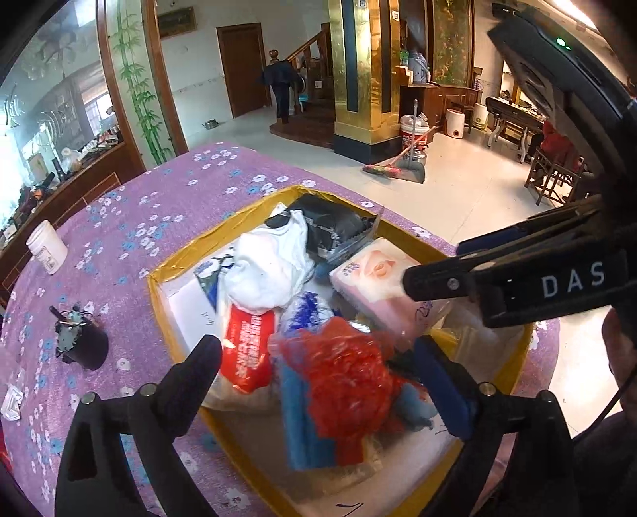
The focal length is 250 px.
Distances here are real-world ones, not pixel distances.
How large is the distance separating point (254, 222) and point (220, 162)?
0.326 meters

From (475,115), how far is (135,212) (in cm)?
462.7

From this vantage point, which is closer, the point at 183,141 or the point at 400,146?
the point at 183,141

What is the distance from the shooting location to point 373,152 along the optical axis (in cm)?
197.1

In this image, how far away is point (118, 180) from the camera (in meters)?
0.835

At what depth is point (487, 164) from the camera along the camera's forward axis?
2146 mm

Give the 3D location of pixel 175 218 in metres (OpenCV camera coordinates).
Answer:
(-0.247, -0.085, 0.370)

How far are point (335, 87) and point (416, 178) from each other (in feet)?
3.579

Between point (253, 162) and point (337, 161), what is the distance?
1.842m

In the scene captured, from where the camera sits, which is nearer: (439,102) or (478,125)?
(439,102)

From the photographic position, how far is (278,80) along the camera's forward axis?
2.281 metres

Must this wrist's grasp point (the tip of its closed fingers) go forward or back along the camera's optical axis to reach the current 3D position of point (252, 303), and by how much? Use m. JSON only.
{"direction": "forward", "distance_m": 0.056}

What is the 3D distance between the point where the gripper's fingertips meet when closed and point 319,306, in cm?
6.7

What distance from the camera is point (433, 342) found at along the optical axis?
0.329 ft

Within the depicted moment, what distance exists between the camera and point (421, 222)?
1473 mm

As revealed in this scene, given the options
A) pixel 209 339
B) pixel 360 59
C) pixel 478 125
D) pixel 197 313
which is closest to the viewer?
pixel 209 339

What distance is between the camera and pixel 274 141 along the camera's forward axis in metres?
2.661

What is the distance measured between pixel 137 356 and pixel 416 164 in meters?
2.199

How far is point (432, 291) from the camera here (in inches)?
4.46

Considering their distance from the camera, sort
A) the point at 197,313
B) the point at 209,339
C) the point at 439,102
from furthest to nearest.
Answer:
1. the point at 439,102
2. the point at 197,313
3. the point at 209,339

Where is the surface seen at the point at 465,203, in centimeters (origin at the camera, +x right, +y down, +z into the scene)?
(115.4, -50.5, 161.8)

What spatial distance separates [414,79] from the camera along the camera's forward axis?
1698 millimetres

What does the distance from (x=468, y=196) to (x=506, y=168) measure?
1.256 meters

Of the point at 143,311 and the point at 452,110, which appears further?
the point at 452,110

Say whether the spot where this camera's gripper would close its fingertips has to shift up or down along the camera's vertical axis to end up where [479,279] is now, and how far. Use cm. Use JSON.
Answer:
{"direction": "up", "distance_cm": 3.1}

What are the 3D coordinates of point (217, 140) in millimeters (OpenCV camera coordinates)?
(-1494, -1884, 3072)

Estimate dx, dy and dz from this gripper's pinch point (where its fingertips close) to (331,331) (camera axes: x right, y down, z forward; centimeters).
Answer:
(0.7, -0.1, -0.4)
